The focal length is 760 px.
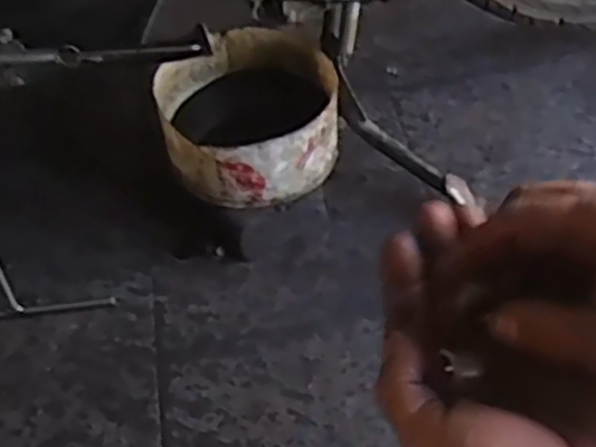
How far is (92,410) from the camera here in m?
0.70

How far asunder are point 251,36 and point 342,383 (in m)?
0.37

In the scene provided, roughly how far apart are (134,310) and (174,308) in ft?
0.13

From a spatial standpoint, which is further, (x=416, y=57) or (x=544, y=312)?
(x=416, y=57)

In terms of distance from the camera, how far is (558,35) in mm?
920

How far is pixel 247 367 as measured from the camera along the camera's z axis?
2.325ft

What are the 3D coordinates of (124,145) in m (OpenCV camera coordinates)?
(-0.200, -0.090, 0.889)

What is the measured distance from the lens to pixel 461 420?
0.30 m

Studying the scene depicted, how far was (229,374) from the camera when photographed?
705 mm

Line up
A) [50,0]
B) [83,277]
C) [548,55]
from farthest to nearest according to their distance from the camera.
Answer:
1. [548,55]
2. [83,277]
3. [50,0]

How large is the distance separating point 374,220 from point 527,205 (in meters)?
0.47

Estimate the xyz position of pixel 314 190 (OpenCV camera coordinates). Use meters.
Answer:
(0.017, -0.033, 0.767)

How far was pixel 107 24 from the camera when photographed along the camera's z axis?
656 mm

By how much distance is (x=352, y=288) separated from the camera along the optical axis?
2.410ft

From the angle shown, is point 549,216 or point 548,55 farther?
point 548,55

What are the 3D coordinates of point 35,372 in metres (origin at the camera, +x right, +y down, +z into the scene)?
(-0.246, 0.140, 0.727)

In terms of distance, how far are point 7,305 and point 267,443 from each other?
0.30 metres

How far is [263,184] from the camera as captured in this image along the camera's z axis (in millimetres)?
727

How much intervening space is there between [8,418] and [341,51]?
1.545 feet

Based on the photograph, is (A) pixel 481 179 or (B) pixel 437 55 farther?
(B) pixel 437 55

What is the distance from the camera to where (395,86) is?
90.6 cm

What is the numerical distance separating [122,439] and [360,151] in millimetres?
386

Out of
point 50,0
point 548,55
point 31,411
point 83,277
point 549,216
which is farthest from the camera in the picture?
point 548,55
